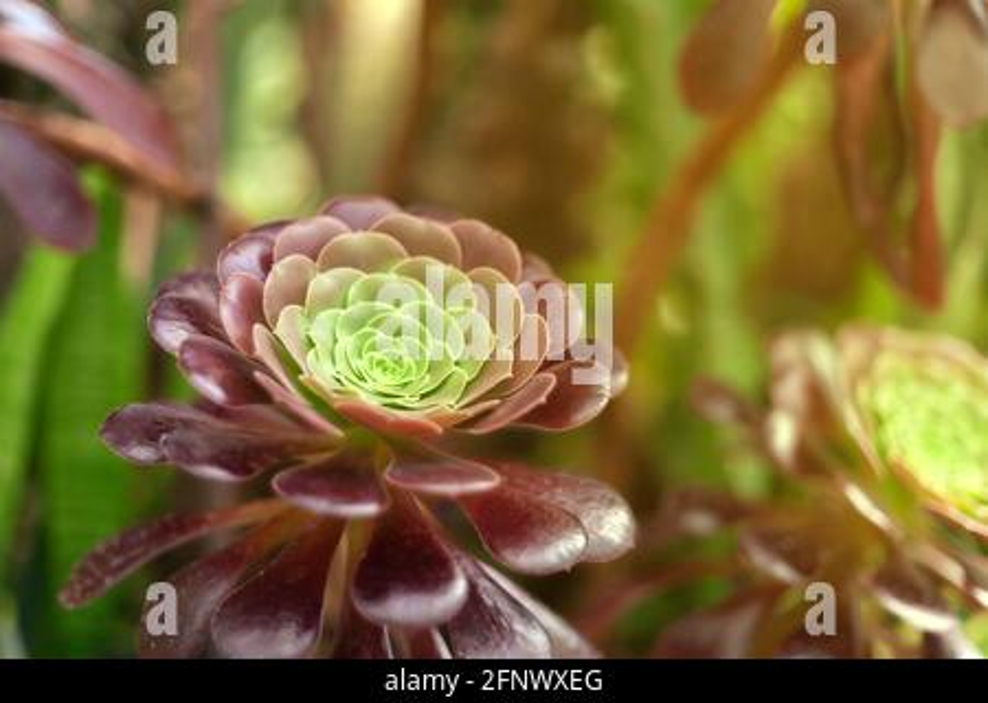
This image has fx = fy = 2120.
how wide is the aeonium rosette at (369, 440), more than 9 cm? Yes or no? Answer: yes
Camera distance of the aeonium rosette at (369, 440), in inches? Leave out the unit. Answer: 25.1
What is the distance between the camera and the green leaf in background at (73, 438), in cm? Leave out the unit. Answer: 82.1
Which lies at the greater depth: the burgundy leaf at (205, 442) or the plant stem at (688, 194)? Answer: plant stem
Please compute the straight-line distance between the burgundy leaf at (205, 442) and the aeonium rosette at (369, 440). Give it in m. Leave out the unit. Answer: 0.050
